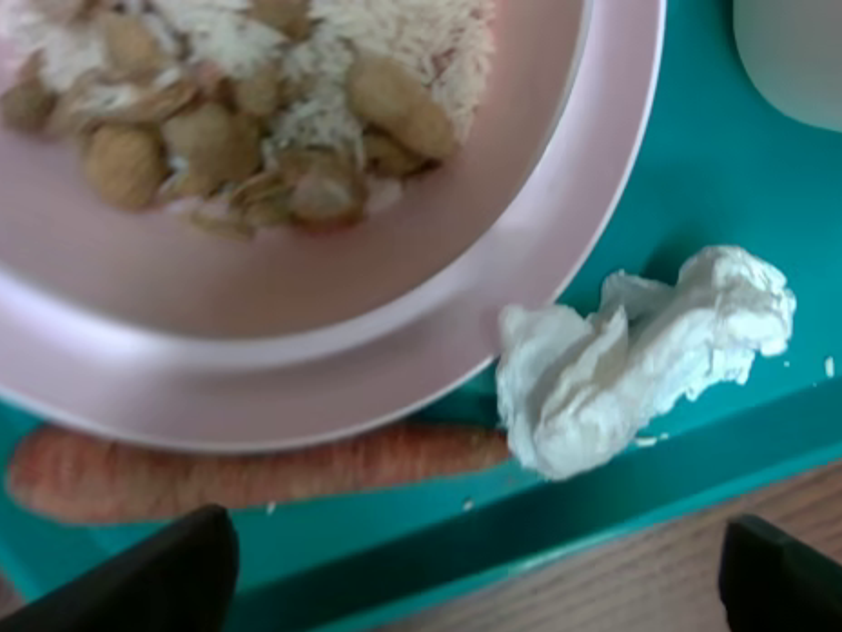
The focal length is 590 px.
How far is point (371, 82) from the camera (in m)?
0.11
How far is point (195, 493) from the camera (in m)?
0.14
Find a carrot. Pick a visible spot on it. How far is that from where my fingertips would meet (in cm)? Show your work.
Where the fingertips would meet: pixel (475, 538), depth ≈ 9.5 cm
Carrot: pixel (86, 480), depth ≈ 13.7 cm
Forward = object depth - fingertip depth = 13.7 - 9.5 = 4.2 cm
Right of the fingertips ≈ -9.2 cm
Down from the fingertips ≈ 0.2 cm
Total distance = √(forward² + right² + down²) = √(4.2² + (-9.2)² + 0.2²) = 10.1 cm
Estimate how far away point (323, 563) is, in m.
0.18
